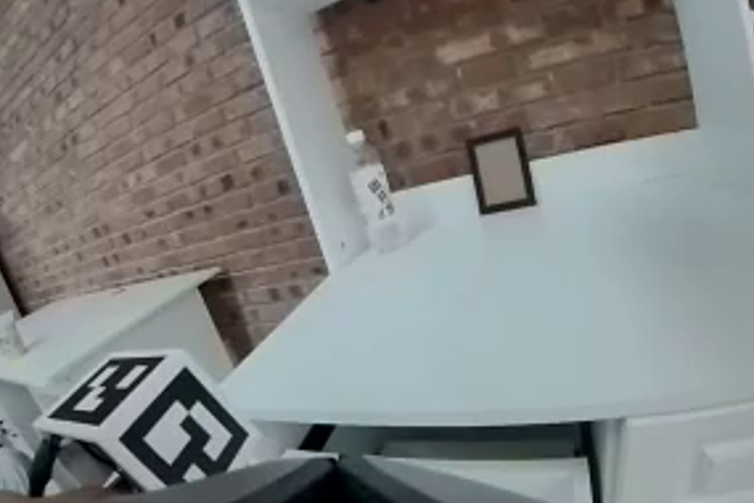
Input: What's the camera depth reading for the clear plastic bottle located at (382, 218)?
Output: 696 mm.
